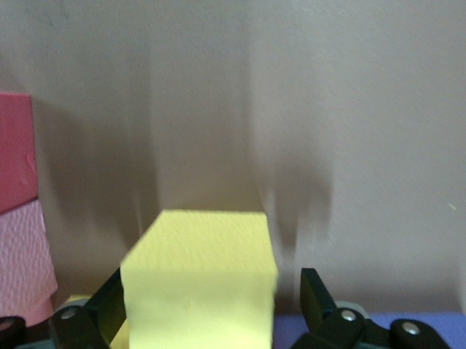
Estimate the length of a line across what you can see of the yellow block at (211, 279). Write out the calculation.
Actual size ≈ 6.0 cm
Edge pixels: (121, 279), (276, 279)
Size in pixels = 276 - 121 = 155 px
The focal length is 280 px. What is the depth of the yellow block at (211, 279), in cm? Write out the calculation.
Depth = focal length * actual size / size in pixels = 280 * 6.0 / 155 = 10.8 cm
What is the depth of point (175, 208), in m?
0.164
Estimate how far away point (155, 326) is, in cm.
11.5
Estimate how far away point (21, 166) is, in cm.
15.2
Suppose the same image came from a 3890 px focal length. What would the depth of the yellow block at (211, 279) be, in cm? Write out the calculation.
Depth = focal length * actual size / size in pixels = 3890 * 6.0 / 155 = 150.6 cm
